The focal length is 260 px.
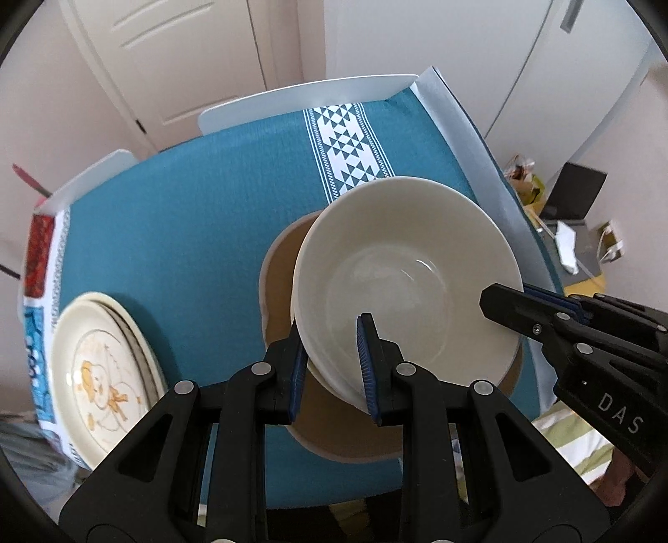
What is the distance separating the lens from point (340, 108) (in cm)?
25.4

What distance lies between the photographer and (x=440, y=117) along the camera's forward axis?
21.8cm

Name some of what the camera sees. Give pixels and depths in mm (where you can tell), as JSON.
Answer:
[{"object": "teal cloth", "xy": [188, 234], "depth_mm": 214}, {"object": "brown handled dish", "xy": [347, 435]}, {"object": "cream bowl", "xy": [409, 284], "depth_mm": 148}, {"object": "white triangle band", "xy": [347, 146]}]

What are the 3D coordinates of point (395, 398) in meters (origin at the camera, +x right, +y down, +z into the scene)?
(0.019, 0.040, 0.069)

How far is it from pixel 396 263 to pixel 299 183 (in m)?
0.128

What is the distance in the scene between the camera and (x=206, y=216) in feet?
0.720

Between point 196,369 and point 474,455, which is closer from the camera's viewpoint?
point 474,455

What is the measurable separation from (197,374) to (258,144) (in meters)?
0.233

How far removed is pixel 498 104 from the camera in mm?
402

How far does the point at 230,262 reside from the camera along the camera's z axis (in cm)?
20.6

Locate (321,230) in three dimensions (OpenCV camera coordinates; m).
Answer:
(-0.005, -0.017, 0.113)

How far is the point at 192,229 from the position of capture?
0.707ft

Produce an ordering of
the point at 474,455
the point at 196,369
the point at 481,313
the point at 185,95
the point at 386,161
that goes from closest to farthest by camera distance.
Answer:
the point at 474,455
the point at 481,313
the point at 196,369
the point at 386,161
the point at 185,95

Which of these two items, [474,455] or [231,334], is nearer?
[474,455]

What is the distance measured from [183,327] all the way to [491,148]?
758 mm

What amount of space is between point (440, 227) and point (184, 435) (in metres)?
0.149

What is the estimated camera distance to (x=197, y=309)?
194mm

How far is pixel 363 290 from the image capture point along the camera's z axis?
0.147 meters
